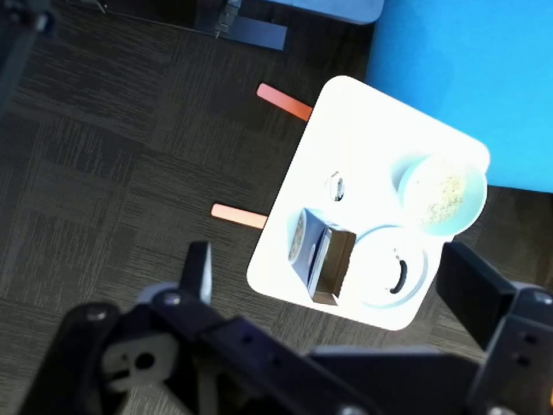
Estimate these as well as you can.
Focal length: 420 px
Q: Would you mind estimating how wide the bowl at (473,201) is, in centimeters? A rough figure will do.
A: About 15 centimeters
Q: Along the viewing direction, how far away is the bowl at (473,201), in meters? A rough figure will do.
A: About 0.74 meters
